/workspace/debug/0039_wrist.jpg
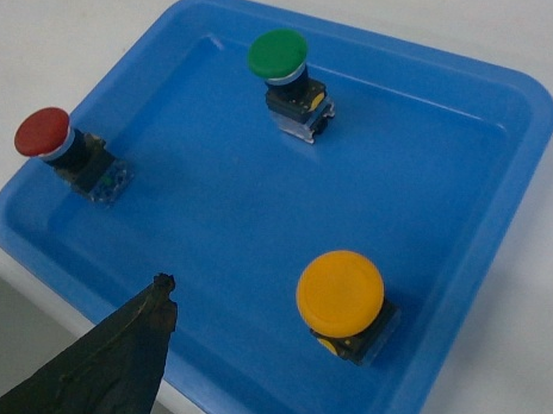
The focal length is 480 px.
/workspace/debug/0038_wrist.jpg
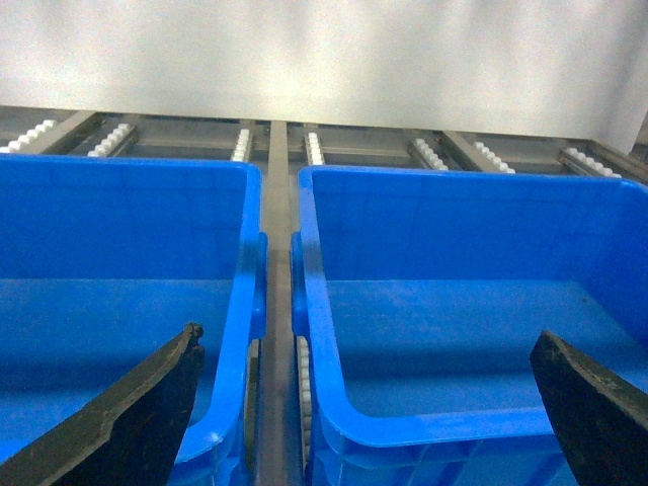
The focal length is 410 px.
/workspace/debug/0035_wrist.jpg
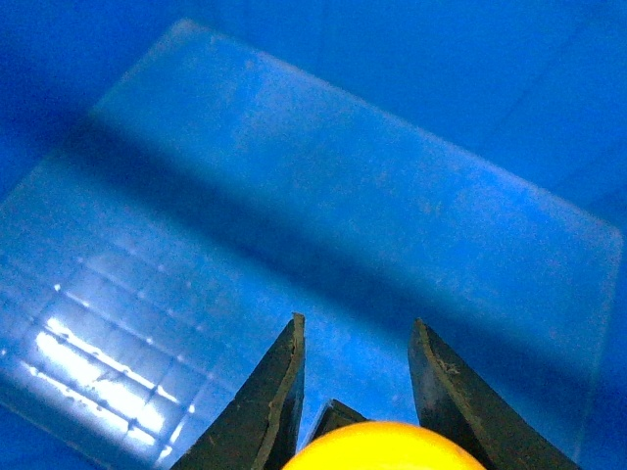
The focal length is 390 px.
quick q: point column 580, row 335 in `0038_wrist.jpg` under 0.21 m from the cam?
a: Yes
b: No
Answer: b
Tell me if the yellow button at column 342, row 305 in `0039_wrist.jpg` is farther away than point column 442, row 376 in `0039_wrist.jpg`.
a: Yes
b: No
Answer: b
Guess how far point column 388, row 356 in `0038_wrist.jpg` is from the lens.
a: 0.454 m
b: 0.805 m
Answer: a
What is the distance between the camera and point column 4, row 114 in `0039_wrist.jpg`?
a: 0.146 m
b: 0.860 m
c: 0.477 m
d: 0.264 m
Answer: c
